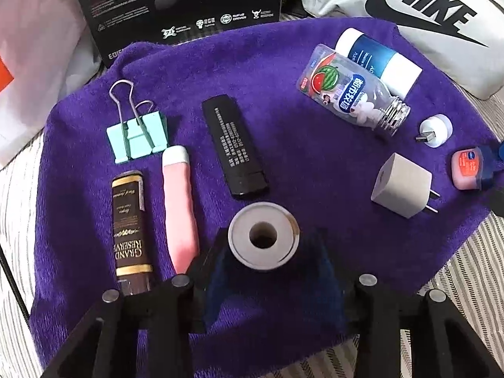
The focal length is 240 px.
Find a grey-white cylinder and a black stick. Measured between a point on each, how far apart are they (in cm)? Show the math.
Grey-white cylinder: pixel (263, 236), depth ≈ 10.8 cm
Black stick: pixel (234, 145), depth ≈ 14.1 cm
Difference in the image plane ≈ 4.9 cm
Depth difference = 14.1 − 10.8 = 3.3 cm
Total distance = √(difference in the image plane² + depth difference²) = √(4.9² + 3.3²) = 5.9 cm
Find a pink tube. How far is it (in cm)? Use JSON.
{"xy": [180, 208], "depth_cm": 12.1}
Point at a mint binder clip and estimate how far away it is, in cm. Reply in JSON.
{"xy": [136, 137], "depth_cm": 14.0}
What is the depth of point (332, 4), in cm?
21.3
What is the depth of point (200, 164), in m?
0.15
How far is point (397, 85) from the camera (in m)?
0.17
